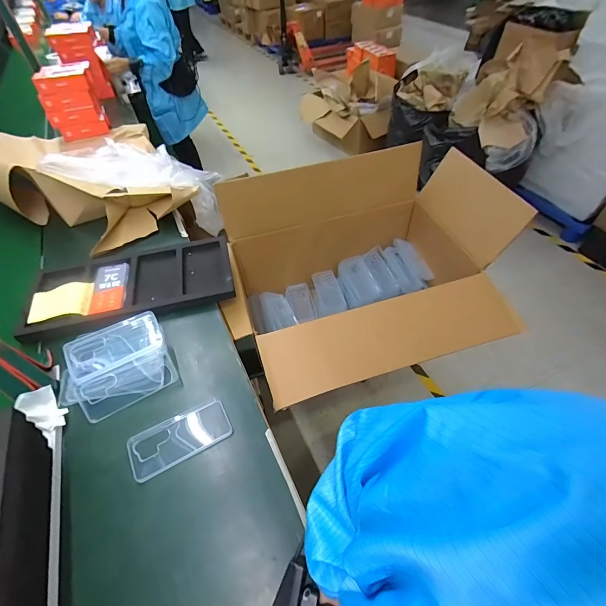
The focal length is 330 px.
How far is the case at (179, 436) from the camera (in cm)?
60.4
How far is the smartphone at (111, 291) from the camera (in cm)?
81.5
